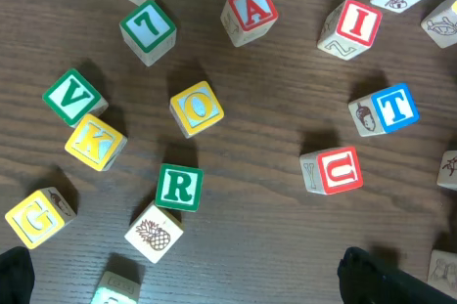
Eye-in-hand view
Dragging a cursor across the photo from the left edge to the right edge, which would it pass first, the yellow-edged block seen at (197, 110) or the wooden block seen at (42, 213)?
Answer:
the wooden block
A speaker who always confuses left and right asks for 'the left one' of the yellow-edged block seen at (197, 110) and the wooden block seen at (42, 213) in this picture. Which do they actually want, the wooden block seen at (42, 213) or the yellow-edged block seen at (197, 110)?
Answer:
the yellow-edged block
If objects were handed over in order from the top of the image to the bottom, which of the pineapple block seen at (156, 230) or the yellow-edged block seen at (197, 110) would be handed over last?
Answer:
the pineapple block
